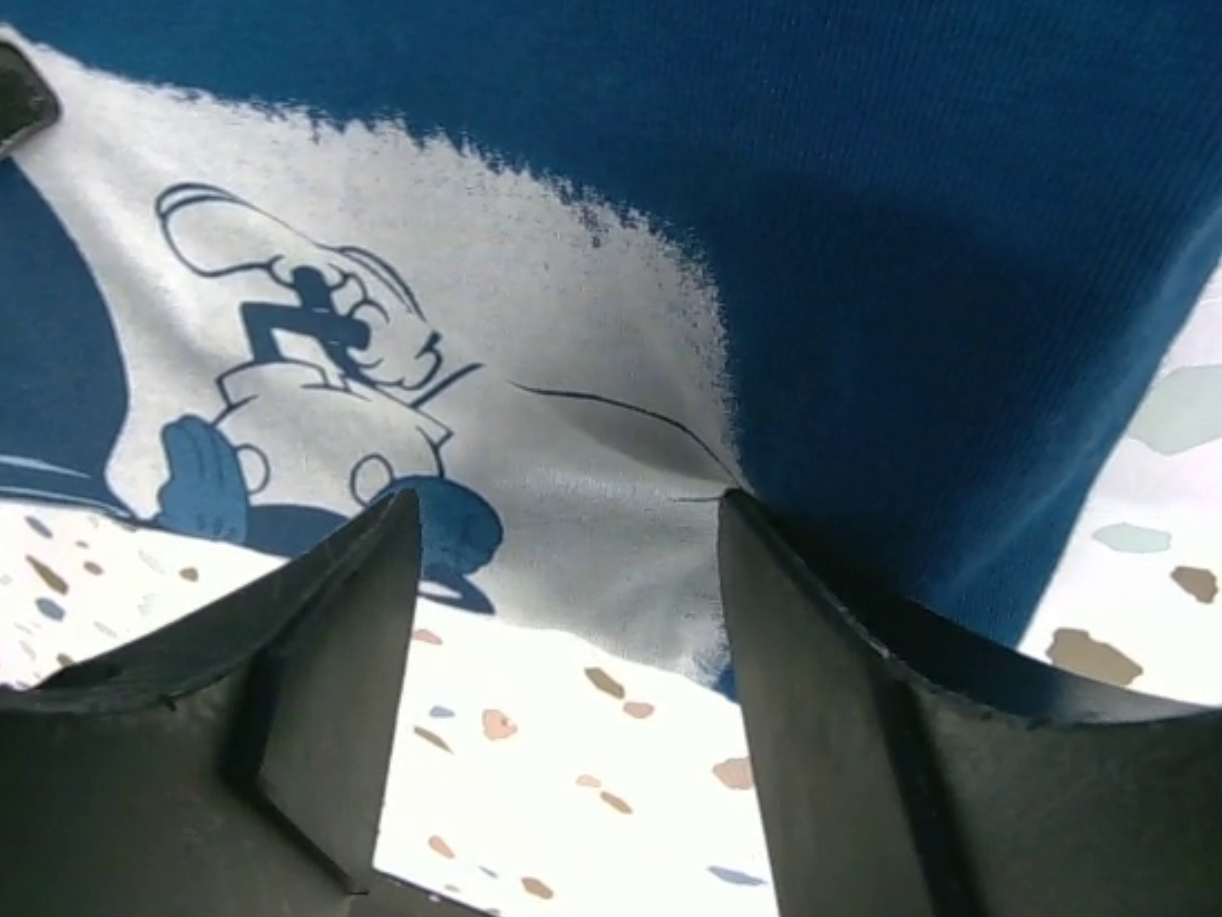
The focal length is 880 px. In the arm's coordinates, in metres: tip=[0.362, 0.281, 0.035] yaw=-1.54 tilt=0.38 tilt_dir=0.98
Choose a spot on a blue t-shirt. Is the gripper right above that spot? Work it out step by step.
Blue t-shirt: pixel (574, 195)
Where the gripper would land: (581, 479)
Error right in the picture ≈ -0.001 m
Error up in the picture ≈ 0.054 m
Picture right, in the arm's axes = (cos(yaw), sin(yaw)) = (cos(-1.54), sin(-1.54)) = (0.031, -1.000)
Picture up, in the arm's axes = (-sin(yaw), cos(yaw)) = (1.000, 0.031)
Move = error right · picture right + error up · picture up = -0.001 · (0.031, -1.000) + 0.054 · (1.000, 0.031) = (0.054, 0.003) m
New position = tip + move = (0.362, 0.281) + (0.054, 0.003) = (0.416, 0.284) m
Length of the move = √(0.054² + 0.003²) = 0.054 m
Lined up (within 0.02 m)? 0.054 ≥ 0.02, so no
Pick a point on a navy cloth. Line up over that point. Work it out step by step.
Navy cloth: pixel (942, 101)
Where the gripper would land: (581, 479)
Error right in the picture ≈ 0.042 m
Error up in the picture ≈ 0.075 m
Picture right, in the arm's axes = (cos(yaw), sin(yaw)) = (cos(-1.54), sin(-1.54)) = (0.031, -1.000)
Picture up, in the arm's axes = (-sin(yaw), cos(yaw)) = (1.000, 0.031)
Move = error right · picture right + error up · picture up = 0.042 · (0.031, -1.000) + 0.075 · (1.000, 0.031) = (0.076, -0.040) m
New position = tip + move = (0.362, 0.281) + (0.076, -0.040) = (0.438, 0.241) m
Length of the move = √(0.076² + (-0.040)²) = 0.086 m
Lined up before the move (within 0.02 m)? 0.086 ≥ 0.02, so no
